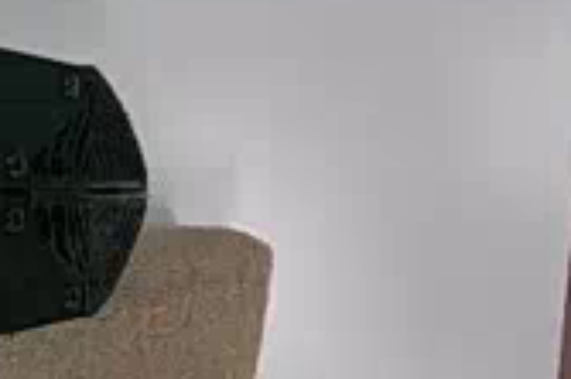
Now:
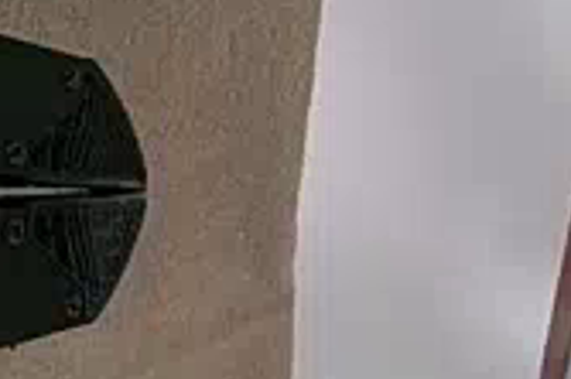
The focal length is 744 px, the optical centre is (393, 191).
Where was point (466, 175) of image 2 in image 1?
out of view
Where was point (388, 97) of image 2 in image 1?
[335, 335]
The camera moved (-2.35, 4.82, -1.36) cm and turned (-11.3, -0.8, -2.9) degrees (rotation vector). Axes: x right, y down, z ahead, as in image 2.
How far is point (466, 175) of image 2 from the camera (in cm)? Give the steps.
Match in image 1: out of view, so can't triangulate
Estimated depth ≈ 51.9 cm
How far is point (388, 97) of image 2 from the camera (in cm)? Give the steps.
Match in image 1: (335, 335)
Lens distortion: small
Corrected for the turn = (335, 335) rotated by (11.3, 0.8, 2.9) degrees = (343, 184)
Disparity in y = 184 - 97 = 87 px
Pixels from centre = 184 - 191 = -7 px
Depth = (focal length · move down - pixels from centre · move ahead) / disparity = (744 · 4.82 - (-7) · (-1.36)) / 87 = (3586.08 - 9.52) / 87 = 3576.56 / 87 = 41.1 cm
